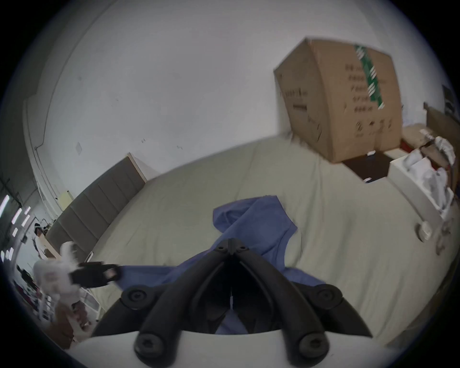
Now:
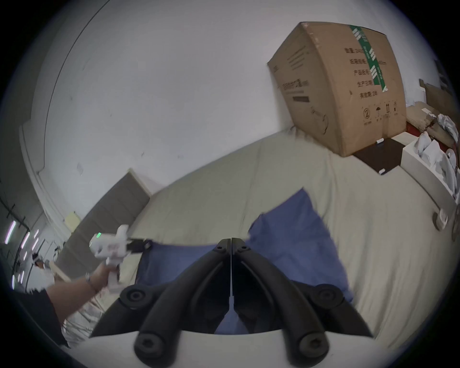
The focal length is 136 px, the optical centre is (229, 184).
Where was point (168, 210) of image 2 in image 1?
[162, 196]
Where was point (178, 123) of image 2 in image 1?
[181, 115]
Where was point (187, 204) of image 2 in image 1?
[180, 192]
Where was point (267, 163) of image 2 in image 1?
[260, 162]
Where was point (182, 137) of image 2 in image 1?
[183, 129]
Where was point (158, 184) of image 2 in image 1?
[155, 170]
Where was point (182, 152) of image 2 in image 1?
[182, 143]
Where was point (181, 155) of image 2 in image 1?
[180, 145]
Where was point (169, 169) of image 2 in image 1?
[167, 158]
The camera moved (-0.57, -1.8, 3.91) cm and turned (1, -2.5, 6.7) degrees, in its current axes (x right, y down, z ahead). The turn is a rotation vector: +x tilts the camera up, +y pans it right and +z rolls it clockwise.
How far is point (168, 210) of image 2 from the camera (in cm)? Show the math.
Same point in image 1: (162, 196)
Lens distortion: too large to triangulate
Depth by eye ≈ 76.0 cm
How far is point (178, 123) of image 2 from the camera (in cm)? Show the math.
Same point in image 1: (181, 115)
Lens distortion: too large to triangulate
Depth by eye ≈ 94.2 cm
